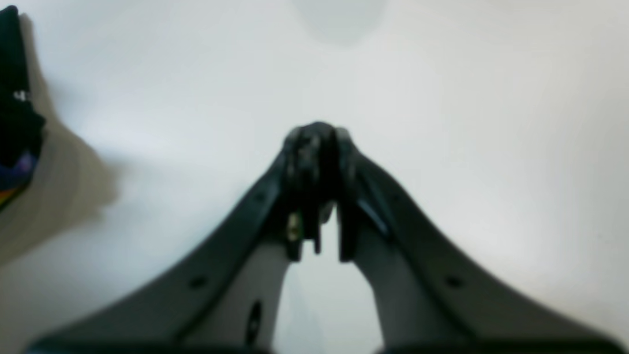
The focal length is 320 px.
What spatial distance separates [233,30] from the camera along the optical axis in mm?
253

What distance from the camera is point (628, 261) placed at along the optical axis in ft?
0.541

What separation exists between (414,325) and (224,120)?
0.192m

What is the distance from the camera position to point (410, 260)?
0.206 ft

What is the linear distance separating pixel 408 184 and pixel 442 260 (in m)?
0.135

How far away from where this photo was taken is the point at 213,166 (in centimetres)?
21.0

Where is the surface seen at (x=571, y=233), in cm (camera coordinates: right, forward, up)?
(14.7, 17.3, -3.2)

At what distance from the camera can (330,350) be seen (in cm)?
16.6

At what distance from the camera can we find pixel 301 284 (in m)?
0.179

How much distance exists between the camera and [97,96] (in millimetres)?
241

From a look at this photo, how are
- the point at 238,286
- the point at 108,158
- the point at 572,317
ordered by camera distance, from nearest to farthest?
the point at 238,286 → the point at 572,317 → the point at 108,158

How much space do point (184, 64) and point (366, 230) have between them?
21.8 cm

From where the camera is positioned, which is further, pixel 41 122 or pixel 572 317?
pixel 41 122

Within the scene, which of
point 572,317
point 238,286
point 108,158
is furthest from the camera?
point 108,158

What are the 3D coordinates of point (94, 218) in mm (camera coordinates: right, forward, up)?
(-138, 205, -26)

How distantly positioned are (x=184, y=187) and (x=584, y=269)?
0.786 ft

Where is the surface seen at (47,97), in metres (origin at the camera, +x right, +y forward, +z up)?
(-0.201, 0.245, 0.060)

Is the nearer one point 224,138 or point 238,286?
point 238,286

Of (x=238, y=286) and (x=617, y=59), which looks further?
(x=617, y=59)

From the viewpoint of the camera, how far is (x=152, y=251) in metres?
0.193

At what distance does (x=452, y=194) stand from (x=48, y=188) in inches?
10.28

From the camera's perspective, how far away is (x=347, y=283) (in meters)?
0.176

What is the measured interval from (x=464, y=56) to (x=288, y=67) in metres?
0.128
